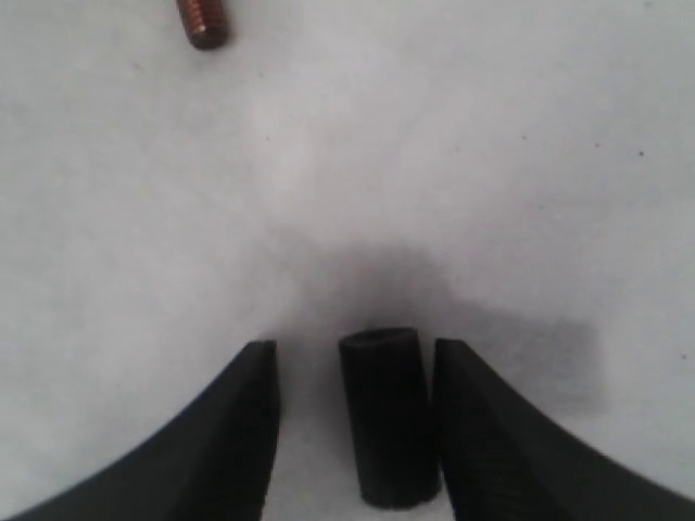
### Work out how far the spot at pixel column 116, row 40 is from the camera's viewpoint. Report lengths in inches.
Roughly 4.7 in.

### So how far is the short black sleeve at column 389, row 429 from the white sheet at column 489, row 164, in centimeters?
Roughly 6.2 cm.

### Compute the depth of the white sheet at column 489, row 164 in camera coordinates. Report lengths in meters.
Roughly 0.123 m.

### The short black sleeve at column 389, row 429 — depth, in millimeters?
Roughly 103 mm.

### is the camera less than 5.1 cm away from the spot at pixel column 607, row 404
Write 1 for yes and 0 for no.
0

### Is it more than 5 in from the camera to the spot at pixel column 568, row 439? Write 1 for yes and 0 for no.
0

